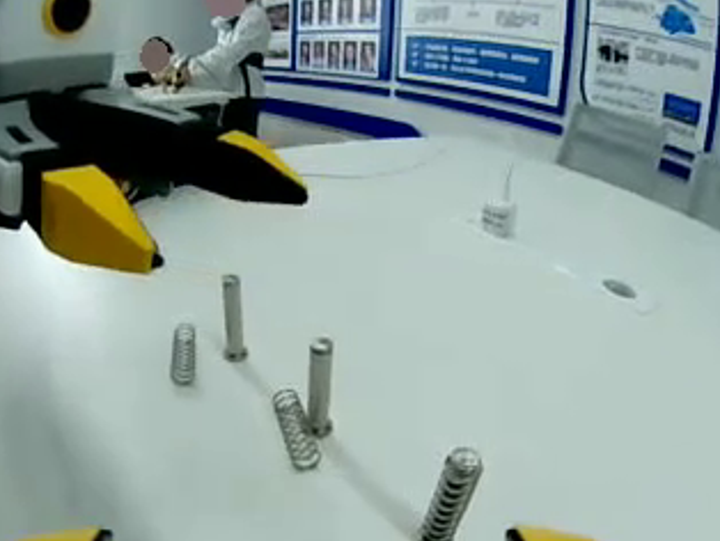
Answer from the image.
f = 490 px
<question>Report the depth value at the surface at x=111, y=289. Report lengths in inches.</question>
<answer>Roughly 14.9 in</answer>
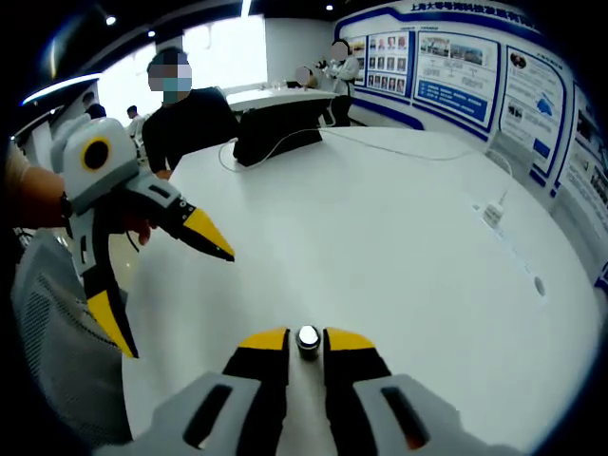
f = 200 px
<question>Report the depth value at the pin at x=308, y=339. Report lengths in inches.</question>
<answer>Roughly 4.1 in</answer>
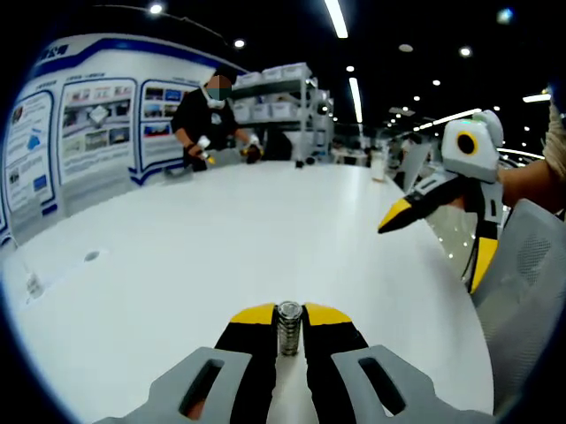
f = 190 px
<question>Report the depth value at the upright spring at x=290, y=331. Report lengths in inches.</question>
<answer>Roughly 4.0 in</answer>
